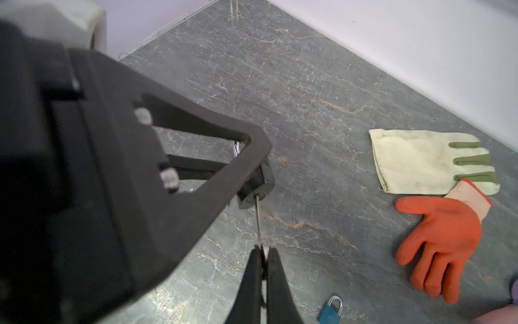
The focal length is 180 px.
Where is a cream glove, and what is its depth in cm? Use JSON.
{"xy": [415, 160], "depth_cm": 36.6}
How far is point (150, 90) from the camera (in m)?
0.064
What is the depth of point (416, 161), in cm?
36.5
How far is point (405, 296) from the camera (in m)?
0.280
